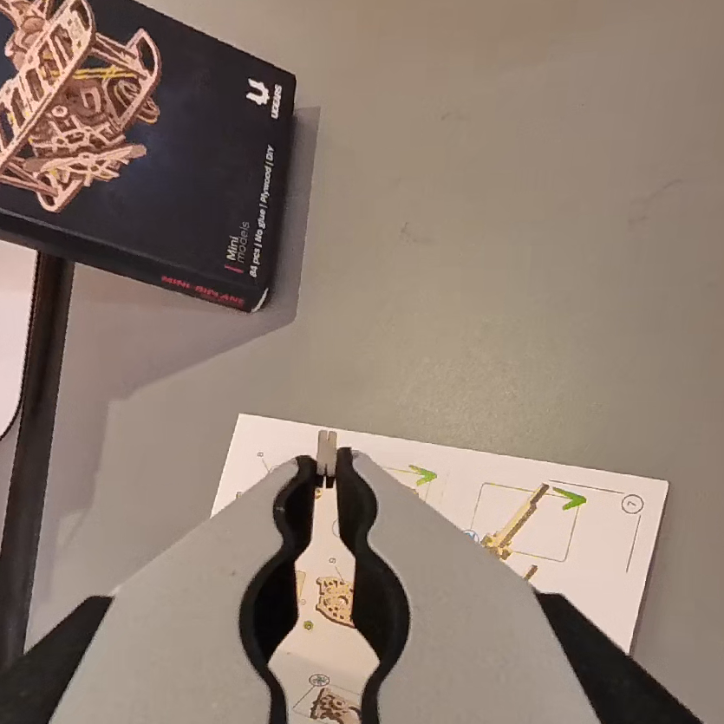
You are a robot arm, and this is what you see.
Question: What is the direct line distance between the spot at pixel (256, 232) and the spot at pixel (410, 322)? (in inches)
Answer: 2.8 inches.

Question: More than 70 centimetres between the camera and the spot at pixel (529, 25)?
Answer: No.

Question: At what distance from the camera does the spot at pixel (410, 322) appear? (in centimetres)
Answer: 27.8 centimetres.

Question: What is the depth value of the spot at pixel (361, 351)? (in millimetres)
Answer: 282 millimetres.

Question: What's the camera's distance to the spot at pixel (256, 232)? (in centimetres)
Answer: 29.1 centimetres.

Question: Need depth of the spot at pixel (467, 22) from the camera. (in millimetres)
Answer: 315 millimetres.

